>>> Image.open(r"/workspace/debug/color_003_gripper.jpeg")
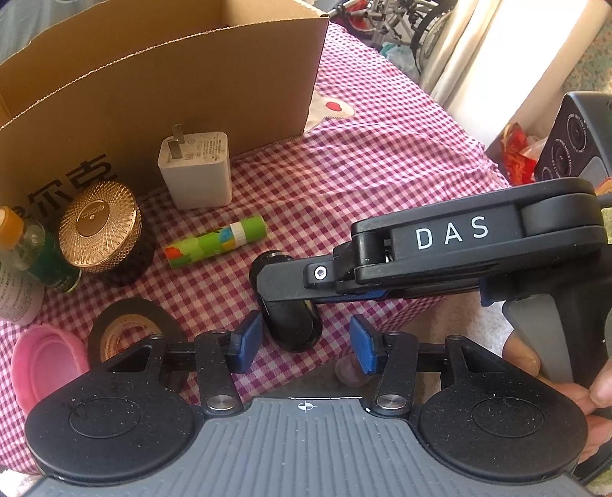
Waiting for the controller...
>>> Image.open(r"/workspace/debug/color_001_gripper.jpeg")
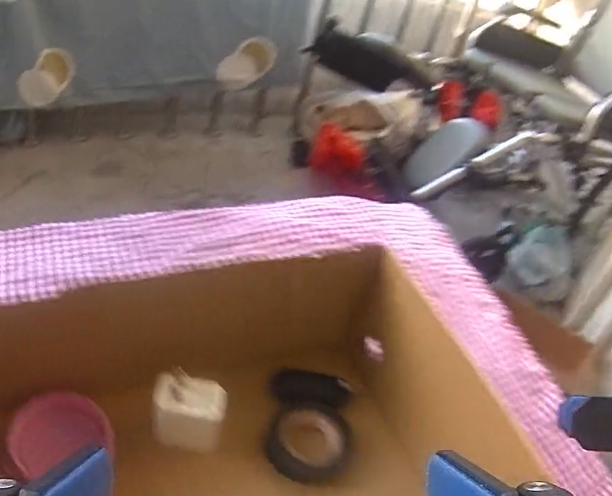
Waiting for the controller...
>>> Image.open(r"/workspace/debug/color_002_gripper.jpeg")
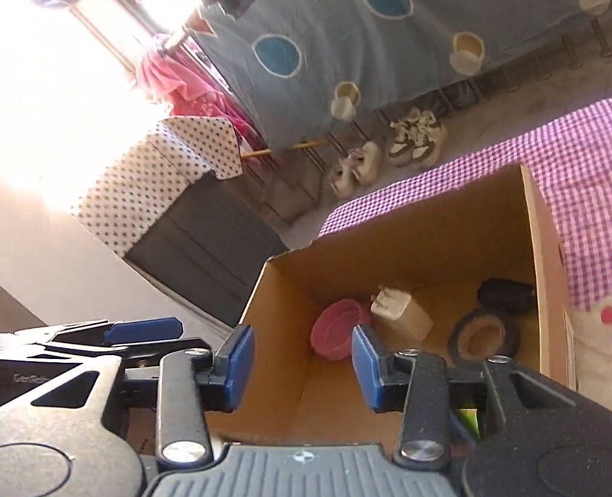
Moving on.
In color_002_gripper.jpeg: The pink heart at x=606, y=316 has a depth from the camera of twenty-five centimetres.
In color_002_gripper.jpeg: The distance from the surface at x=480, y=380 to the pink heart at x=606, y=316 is twenty-six centimetres.
